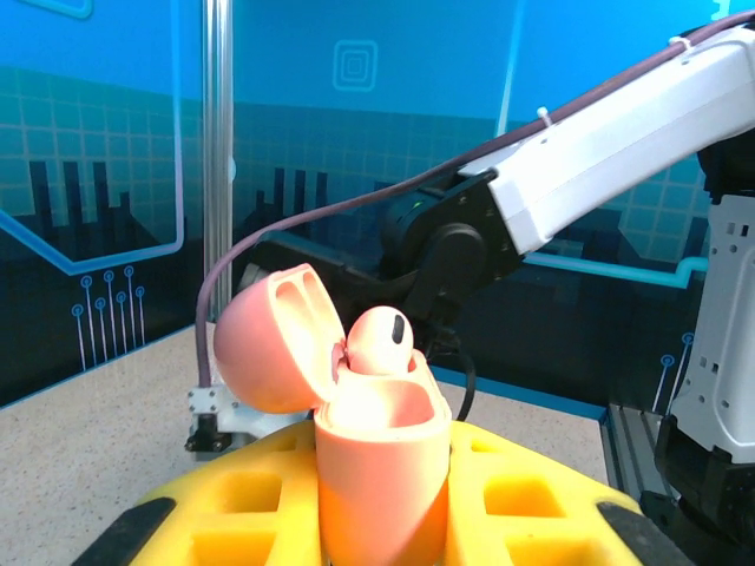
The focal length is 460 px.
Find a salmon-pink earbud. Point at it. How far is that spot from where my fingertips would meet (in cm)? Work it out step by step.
Where the fingertips would meet: at (383, 451), depth ~ 9.3 cm
Salmon-pink earbud: at (381, 336), depth ~ 8.4 cm
Ahead = object depth - fingertip depth = 8.4 - 9.3 = -0.9 cm
Right of the fingertips ~ -0.1 cm
Down from the fingertips ~ -2.4 cm
Distance = sqrt(ahead**2 + right**2 + down**2) = sqrt((-0.9)**2 + (-0.1)**2 + (-2.4)**2) = 2.6 cm
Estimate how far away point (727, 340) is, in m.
0.331
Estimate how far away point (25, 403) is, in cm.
57.3
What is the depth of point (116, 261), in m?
0.707
